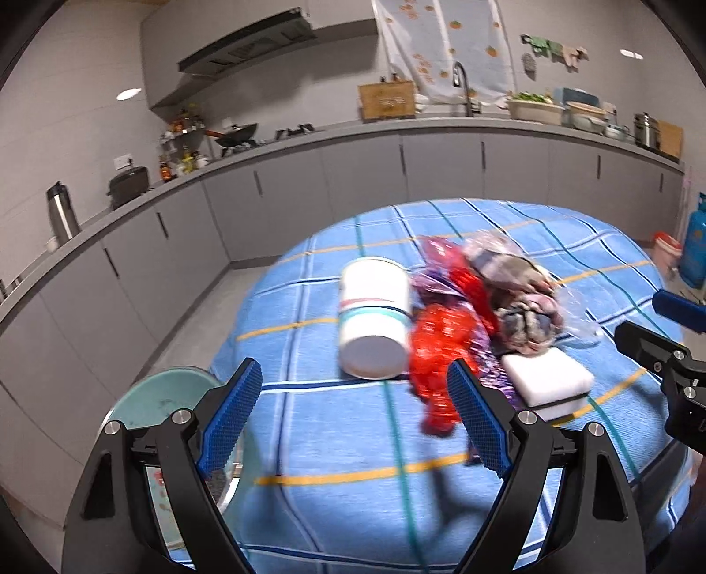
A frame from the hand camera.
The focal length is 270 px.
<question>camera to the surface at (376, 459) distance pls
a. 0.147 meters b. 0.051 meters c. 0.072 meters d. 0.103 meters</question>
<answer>a</answer>
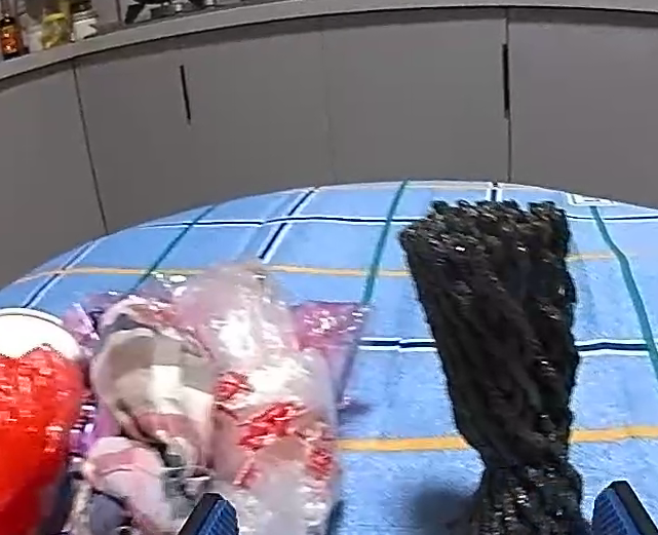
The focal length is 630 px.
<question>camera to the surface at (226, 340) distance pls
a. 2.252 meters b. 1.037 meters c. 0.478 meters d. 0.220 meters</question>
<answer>d</answer>
